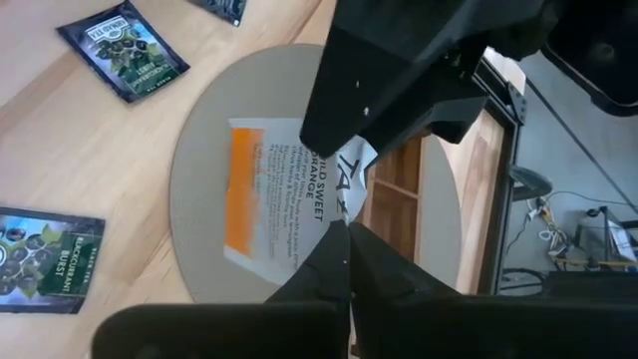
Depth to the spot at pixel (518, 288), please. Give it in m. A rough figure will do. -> 1.71 m
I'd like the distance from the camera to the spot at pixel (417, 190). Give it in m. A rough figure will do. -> 0.35 m
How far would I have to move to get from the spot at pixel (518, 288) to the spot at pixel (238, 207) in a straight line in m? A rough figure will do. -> 2.01 m
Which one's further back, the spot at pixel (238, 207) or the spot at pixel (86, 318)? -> the spot at pixel (86, 318)
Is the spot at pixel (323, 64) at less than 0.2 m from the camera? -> yes
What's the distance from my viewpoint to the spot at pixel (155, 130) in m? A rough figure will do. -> 0.27 m
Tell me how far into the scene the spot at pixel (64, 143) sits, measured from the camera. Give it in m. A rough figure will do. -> 0.24 m
